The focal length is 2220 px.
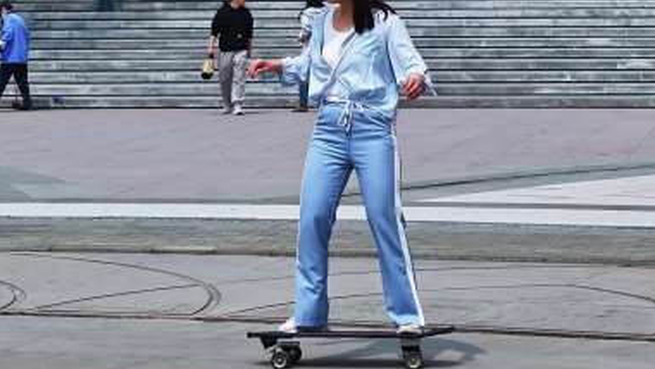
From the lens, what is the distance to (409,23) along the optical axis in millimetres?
35051

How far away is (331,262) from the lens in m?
13.7

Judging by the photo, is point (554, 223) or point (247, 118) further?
point (247, 118)

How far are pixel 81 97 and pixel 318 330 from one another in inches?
913

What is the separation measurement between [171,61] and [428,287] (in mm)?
21573

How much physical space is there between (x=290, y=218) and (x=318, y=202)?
6408 millimetres

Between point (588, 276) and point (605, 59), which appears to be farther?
point (605, 59)

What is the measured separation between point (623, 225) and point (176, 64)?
18.6 m

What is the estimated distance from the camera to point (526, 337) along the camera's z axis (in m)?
10.7

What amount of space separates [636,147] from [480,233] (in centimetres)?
842

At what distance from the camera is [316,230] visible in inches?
387

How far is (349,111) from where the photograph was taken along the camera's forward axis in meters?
9.78

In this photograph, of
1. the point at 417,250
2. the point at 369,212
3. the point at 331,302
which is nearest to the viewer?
the point at 369,212

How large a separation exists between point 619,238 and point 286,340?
5.29 metres

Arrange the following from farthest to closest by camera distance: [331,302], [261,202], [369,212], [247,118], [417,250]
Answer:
[247,118]
[261,202]
[417,250]
[331,302]
[369,212]

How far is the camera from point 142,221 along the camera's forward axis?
16.2 m

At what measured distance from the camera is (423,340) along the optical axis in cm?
1066

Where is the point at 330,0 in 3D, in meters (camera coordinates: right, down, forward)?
(0.01, -0.81, 9.76)

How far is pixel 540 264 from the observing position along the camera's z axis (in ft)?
44.3

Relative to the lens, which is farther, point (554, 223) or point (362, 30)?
point (554, 223)

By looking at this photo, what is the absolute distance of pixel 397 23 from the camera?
32.3ft

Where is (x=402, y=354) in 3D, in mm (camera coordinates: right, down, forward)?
(330, 748, 9790)

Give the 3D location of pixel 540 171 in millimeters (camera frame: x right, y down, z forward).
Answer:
(1944, -118, 20248)
